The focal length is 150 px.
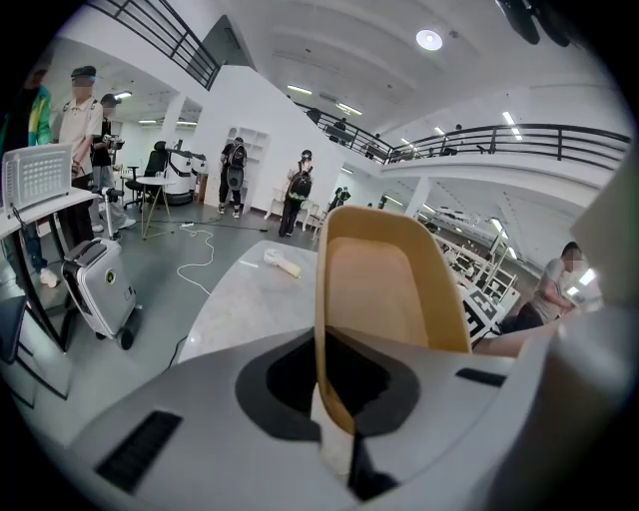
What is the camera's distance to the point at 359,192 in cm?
524.6

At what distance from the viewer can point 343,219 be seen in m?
0.16

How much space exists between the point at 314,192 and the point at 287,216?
137.0cm

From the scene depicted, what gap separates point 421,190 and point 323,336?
4.27 m

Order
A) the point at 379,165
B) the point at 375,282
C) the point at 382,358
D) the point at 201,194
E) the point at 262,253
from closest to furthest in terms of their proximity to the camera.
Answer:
1. the point at 382,358
2. the point at 375,282
3. the point at 262,253
4. the point at 201,194
5. the point at 379,165

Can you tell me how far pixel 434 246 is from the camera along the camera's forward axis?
0.15 metres

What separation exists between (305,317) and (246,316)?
12.4cm

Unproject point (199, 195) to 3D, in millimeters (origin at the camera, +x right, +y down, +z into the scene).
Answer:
(-2691, -1326, 2680)

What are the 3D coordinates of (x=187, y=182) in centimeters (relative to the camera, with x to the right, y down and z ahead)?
(-267.3, -146.0, 225.4)

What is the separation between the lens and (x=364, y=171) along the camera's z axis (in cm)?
496.2

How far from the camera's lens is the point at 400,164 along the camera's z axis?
3.81 meters

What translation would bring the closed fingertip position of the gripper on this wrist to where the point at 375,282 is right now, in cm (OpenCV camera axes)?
(5.1, -2.3, 4.3)

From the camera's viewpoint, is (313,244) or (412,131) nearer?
(313,244)

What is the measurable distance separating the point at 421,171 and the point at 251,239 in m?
4.18

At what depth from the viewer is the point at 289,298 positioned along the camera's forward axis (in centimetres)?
35.3

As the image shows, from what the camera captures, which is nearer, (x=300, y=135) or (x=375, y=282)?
(x=375, y=282)

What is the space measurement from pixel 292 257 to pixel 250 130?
3.87 meters

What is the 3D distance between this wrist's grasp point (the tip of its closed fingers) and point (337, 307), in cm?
3.0

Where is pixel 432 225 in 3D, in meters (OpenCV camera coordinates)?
(2.662, -0.704, 3.053)

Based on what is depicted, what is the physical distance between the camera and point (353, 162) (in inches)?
188.62

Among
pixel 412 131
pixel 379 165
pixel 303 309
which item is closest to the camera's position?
pixel 303 309

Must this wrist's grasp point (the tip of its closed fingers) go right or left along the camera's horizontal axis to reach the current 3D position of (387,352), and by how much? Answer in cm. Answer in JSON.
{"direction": "right", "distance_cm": 2.7}

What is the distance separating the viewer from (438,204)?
3681mm

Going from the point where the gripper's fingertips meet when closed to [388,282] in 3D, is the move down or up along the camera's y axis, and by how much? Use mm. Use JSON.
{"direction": "up", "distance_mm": 23}

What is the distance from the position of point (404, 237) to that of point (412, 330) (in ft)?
0.35

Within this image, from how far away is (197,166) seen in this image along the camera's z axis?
2.43 meters

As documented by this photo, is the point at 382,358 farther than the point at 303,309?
No
